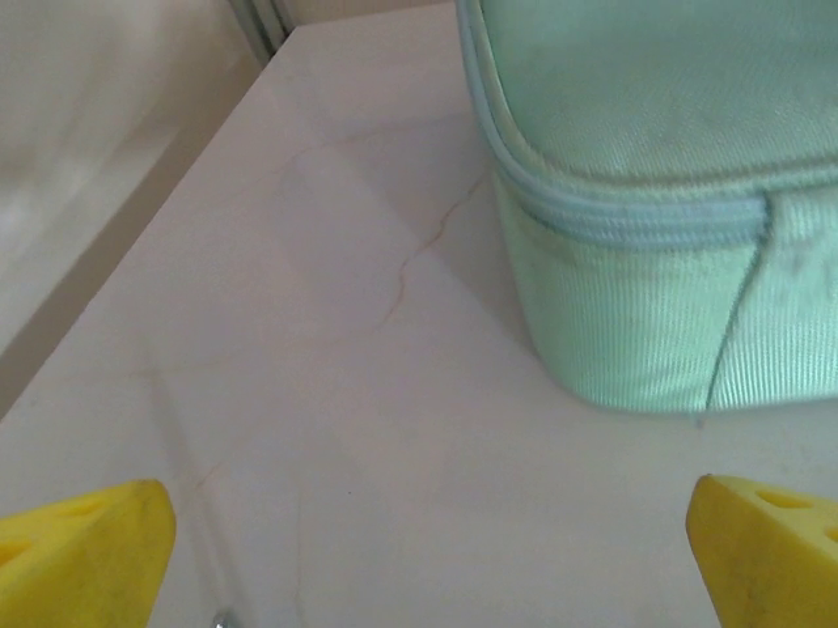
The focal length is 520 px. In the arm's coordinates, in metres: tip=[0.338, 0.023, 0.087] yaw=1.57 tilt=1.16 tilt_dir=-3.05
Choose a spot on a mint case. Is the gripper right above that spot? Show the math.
Mint case: pixel (655, 262)
Where the gripper would land: (484, 593)
Gap right in the image ~ 0.053 m
Gap up in the image ~ 0.051 m
Image right, in the arm's axes = (cos(yaw), sin(yaw)) = (cos(1.57), sin(1.57)) = (0.001, 1.000)
Image up, in the arm's axes = (-sin(yaw), cos(yaw)) = (-1.000, 0.001)
Move = gap right * image right + gap up * image up = 0.053 * (0.001, 1.000) + 0.051 * (-1.000, 0.001) = (-0.051, 0.053) m
Goal = tip + move = (0.338, 0.023) + (-0.051, 0.053) = (0.287, 0.076) m
Distance to move = sqrt((-0.051)**2 + 0.053**2) = 0.074 m
Lined up (within 0.02 m)? 0.074 >= 0.02, so no
